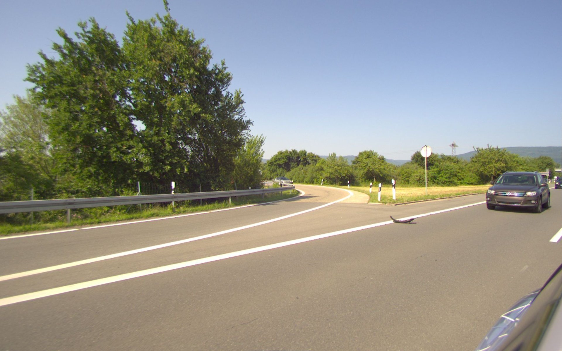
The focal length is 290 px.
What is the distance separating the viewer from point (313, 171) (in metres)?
65.1

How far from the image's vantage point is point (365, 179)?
6208cm

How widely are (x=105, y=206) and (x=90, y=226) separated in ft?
10.2

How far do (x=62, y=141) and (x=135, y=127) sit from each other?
423cm

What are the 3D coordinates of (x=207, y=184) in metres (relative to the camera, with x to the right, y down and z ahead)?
(-3.96, 0.68, 16.55)

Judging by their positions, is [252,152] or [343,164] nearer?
[252,152]

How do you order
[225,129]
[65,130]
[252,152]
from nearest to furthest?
[65,130] < [225,129] < [252,152]

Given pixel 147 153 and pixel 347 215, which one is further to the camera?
pixel 147 153

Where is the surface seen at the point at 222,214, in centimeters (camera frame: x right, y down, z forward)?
(-218, 163, 1153)

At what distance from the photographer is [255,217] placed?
1040cm

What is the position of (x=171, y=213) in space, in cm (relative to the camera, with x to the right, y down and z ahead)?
(-435, 165, 1202)

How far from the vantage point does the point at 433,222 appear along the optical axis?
29.3 ft

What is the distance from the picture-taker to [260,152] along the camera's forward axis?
89.4ft

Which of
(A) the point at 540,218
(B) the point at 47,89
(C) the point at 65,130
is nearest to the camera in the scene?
(A) the point at 540,218

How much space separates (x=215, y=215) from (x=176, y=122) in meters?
6.64

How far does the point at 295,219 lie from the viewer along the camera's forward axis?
9.69m

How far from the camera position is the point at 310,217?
10.1 meters

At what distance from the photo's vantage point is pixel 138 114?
1603 cm

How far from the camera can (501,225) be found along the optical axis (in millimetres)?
8514

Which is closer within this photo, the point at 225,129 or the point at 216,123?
the point at 216,123

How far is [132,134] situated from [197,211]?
5442 mm

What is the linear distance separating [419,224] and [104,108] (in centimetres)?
1577

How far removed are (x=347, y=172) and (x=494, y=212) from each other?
47453 mm
